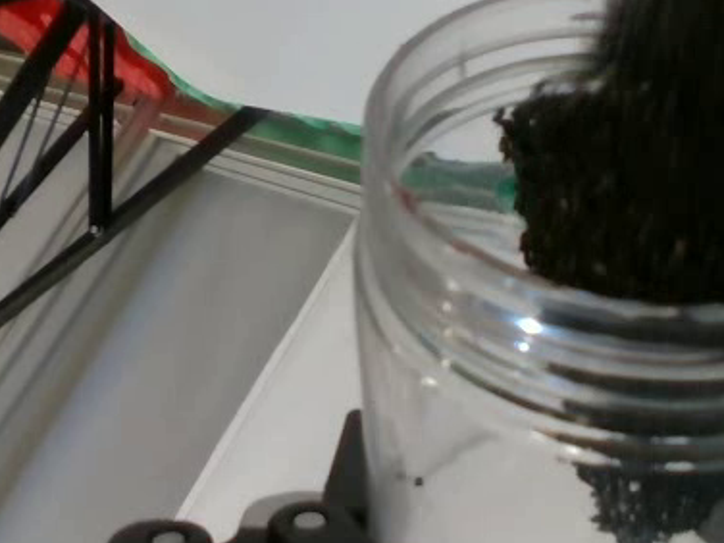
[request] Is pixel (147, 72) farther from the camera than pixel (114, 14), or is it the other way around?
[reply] pixel (147, 72)
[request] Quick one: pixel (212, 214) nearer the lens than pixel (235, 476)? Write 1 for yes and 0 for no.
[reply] 0
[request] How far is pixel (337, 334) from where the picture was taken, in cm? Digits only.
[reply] 92.3
